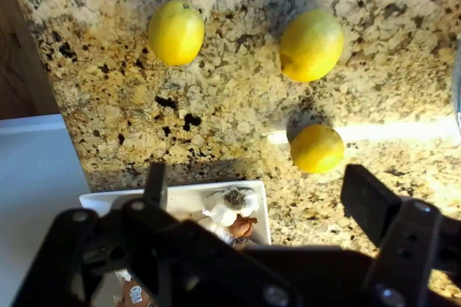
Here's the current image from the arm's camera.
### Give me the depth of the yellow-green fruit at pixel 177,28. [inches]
It's about 12 inches away.

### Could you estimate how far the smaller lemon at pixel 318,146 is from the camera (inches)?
The camera is 15 inches from the smaller lemon at pixel 318,146.

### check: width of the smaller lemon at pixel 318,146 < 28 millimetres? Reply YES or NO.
NO

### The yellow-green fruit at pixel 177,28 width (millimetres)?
Probably around 57 millimetres.

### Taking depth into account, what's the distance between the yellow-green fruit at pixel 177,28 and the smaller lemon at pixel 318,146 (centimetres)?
Just about 20 centimetres.

